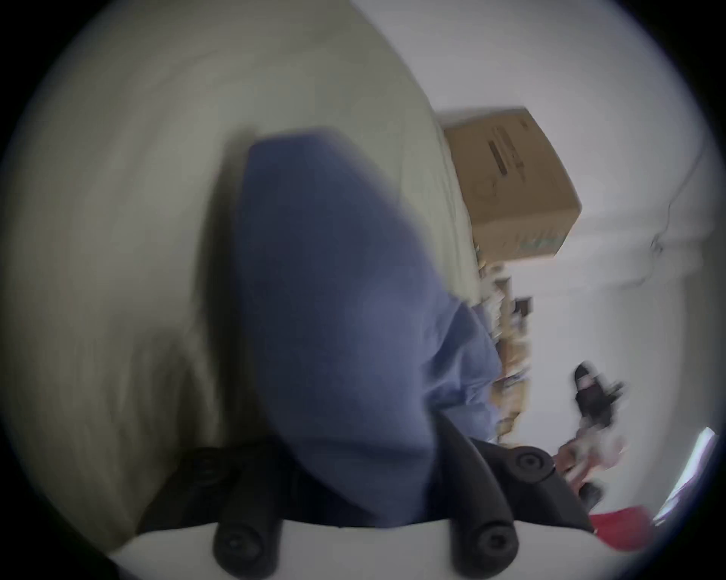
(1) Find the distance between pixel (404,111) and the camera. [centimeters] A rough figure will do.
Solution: From the lens, pixel (404,111) is about 25 cm away.
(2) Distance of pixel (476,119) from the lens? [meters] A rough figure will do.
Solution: In camera coordinates, pixel (476,119) has a depth of 0.75 m.
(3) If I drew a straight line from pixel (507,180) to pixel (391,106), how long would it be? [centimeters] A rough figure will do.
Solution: Measured in 3D, the distance from pixel (507,180) to pixel (391,106) is 75 cm.
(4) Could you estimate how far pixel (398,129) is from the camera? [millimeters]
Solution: From the viewpoint of this photo, pixel (398,129) is 197 mm away.
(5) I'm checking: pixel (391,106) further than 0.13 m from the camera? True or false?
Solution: True
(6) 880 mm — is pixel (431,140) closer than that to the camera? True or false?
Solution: True
